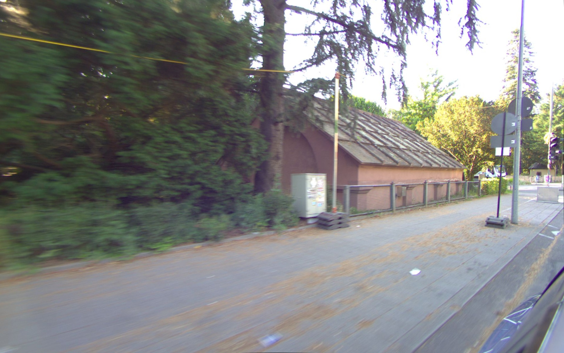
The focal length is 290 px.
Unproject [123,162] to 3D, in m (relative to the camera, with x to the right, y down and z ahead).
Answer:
(-2.61, -0.18, 4.93)

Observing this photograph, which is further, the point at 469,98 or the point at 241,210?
the point at 469,98

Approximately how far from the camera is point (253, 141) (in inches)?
276

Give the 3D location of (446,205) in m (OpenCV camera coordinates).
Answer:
(6.61, 1.22, 11.46)

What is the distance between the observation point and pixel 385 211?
10581mm

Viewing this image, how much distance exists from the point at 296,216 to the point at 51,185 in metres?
4.54

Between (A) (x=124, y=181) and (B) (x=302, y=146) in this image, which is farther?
(B) (x=302, y=146)

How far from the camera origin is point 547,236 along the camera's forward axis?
6719mm

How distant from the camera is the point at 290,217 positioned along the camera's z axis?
271 inches

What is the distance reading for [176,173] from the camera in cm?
580

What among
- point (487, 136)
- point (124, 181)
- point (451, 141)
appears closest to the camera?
point (124, 181)

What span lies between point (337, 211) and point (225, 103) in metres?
4.05

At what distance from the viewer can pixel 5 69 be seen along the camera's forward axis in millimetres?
3074

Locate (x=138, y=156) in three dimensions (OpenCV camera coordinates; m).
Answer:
(-2.29, -0.26, 4.79)

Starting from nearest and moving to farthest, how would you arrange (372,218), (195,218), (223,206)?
(195,218) < (223,206) < (372,218)

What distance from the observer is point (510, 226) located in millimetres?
7521

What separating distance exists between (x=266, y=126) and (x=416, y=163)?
24.3 feet

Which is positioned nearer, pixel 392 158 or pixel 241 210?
pixel 241 210

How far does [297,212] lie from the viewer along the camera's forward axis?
712 centimetres

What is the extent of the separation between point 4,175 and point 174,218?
352cm

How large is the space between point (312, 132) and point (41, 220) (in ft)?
29.3

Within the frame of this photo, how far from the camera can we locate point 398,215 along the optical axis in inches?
344

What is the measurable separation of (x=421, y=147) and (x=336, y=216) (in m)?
11.7
